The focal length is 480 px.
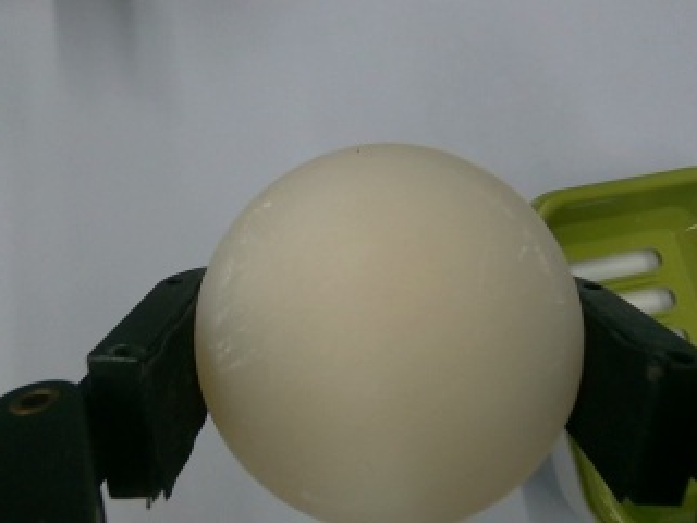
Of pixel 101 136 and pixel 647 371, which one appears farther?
pixel 101 136

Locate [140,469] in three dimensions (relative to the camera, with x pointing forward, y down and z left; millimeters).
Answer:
(65, 29, 29)

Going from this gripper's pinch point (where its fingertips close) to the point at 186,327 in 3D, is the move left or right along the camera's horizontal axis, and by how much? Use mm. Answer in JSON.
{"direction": "left", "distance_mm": 30}

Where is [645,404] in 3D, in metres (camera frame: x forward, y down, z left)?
(0.066, 0.020, -0.041)

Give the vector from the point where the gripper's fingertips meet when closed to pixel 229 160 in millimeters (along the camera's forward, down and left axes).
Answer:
(110, -55, 61)

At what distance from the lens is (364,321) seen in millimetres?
67

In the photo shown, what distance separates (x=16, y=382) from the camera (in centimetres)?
19.6

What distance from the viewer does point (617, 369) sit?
72 mm

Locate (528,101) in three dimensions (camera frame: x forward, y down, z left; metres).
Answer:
(0.234, -0.078, -0.087)

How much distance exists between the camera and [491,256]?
71mm

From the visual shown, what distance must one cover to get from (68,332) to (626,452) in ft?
0.687

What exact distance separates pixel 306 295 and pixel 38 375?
0.186 metres

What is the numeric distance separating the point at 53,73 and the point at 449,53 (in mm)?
201

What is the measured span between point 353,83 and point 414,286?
191 millimetres

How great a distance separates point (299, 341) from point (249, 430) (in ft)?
0.055

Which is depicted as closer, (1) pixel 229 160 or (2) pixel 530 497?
(2) pixel 530 497

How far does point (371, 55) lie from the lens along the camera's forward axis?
0.239 m

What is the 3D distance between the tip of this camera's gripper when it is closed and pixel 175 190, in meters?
0.142

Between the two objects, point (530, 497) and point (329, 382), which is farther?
point (530, 497)

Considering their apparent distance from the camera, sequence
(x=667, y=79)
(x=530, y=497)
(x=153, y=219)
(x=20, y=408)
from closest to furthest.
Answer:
(x=20, y=408), (x=530, y=497), (x=153, y=219), (x=667, y=79)

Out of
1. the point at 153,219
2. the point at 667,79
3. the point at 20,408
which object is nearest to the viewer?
the point at 20,408

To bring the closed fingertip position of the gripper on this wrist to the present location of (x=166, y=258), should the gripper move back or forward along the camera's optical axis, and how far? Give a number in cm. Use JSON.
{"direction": "forward", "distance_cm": 9.8}

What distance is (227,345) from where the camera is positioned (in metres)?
0.072

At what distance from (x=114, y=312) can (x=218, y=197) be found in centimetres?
6.9

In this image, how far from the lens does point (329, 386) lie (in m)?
0.067

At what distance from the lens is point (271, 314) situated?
69 mm

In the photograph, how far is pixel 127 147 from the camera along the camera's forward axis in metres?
0.224
